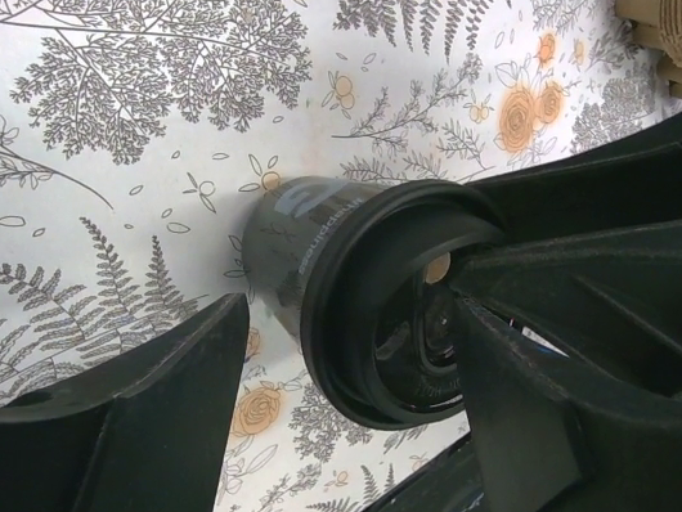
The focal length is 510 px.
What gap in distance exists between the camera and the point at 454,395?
179 millimetres

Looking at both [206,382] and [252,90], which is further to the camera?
[252,90]

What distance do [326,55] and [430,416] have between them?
16.9 centimetres

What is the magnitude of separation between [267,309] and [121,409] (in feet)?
0.596

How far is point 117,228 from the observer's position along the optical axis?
0.200 meters

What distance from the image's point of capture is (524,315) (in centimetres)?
16.2

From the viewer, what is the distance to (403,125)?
0.919 feet

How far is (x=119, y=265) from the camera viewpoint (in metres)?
0.204

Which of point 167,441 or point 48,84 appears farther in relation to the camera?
point 48,84

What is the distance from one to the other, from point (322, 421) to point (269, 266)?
13.1cm

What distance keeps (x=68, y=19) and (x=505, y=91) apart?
0.256 m

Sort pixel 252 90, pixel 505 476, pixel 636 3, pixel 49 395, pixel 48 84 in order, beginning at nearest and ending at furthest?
pixel 49 395
pixel 505 476
pixel 48 84
pixel 252 90
pixel 636 3

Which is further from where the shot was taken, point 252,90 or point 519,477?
point 252,90

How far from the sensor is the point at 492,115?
325mm

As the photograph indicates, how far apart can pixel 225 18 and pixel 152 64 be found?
0.122ft

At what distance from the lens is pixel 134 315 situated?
21.3 cm

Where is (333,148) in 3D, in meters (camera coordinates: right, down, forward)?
(-0.003, -0.054, 0.255)

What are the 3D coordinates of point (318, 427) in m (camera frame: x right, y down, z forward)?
(-0.013, 0.100, 0.294)

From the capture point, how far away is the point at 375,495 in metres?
0.342

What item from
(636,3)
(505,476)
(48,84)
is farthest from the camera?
(636,3)

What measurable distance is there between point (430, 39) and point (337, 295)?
191 mm

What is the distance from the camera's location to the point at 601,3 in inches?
14.80

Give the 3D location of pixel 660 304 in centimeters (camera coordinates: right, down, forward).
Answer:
(9.7, 1.5, 15.0)
